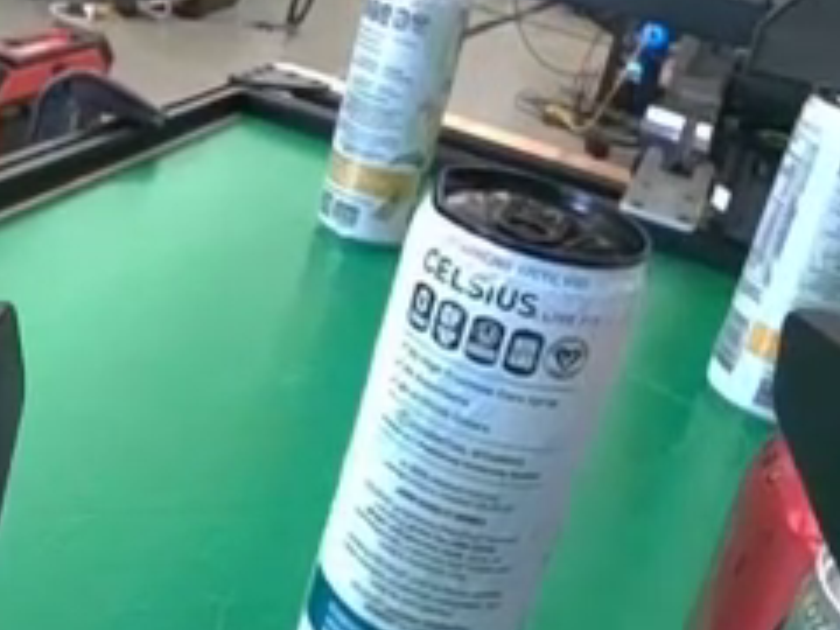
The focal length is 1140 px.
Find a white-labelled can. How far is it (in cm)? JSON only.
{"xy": [418, 1], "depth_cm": 58.7}
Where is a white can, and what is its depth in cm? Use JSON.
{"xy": [519, 281], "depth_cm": 24.3}
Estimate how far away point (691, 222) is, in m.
0.726
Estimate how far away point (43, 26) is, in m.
3.403
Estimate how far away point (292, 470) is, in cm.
41.1
